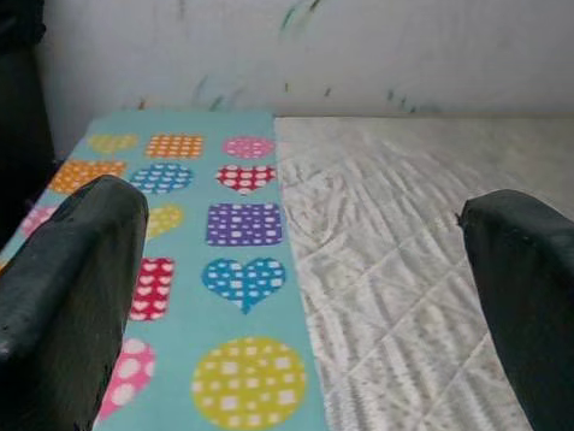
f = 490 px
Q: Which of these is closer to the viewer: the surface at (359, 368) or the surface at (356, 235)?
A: the surface at (359, 368)
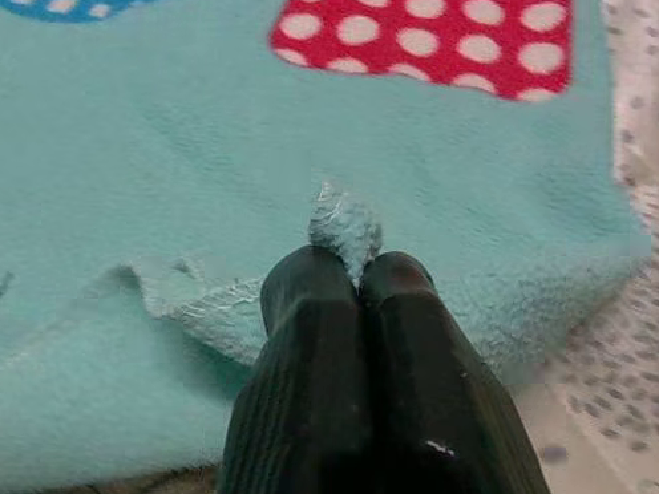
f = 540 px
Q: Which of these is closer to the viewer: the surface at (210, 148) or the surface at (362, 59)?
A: the surface at (210, 148)
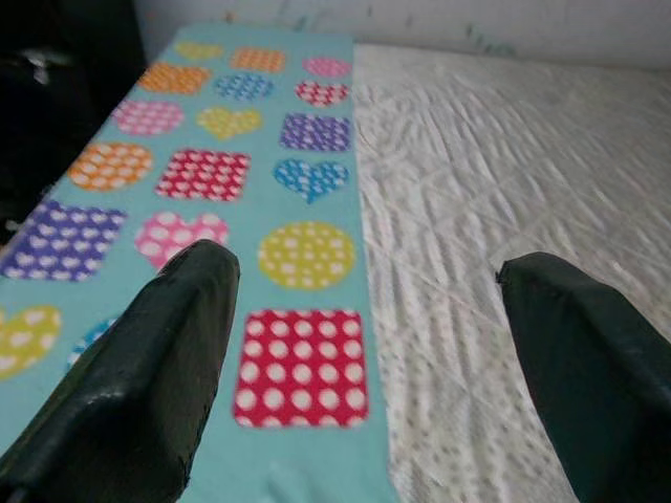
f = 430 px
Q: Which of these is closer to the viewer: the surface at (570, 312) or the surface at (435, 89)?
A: the surface at (570, 312)
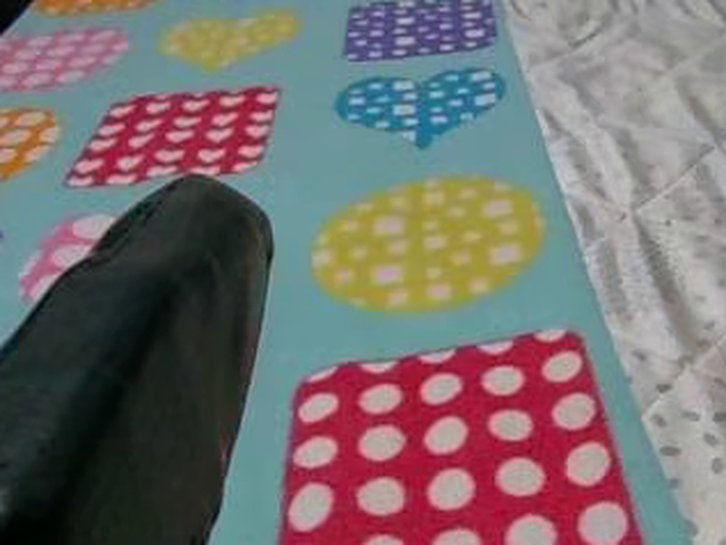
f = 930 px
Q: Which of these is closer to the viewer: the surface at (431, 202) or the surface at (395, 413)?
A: the surface at (395, 413)
